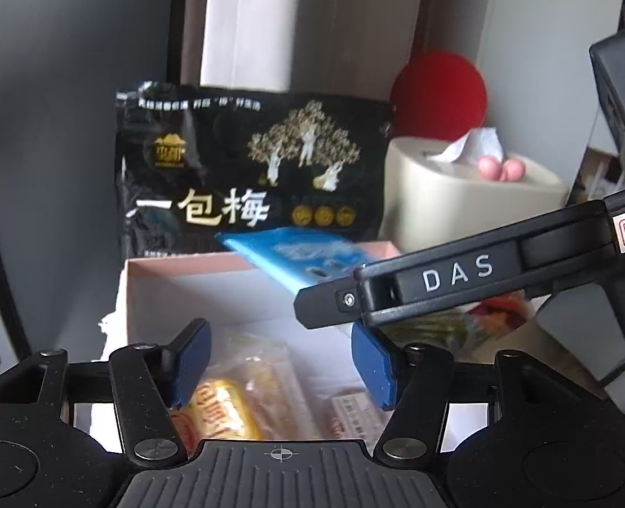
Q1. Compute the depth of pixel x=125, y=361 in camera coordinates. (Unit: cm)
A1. The depth is 8.7 cm.

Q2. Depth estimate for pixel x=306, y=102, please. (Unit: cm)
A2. It's about 32.6 cm away.

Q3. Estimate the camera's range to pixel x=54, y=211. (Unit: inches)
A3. Close to 21.5 in.

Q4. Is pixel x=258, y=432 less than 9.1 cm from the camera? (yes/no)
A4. no

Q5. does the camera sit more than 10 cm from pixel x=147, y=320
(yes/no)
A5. yes

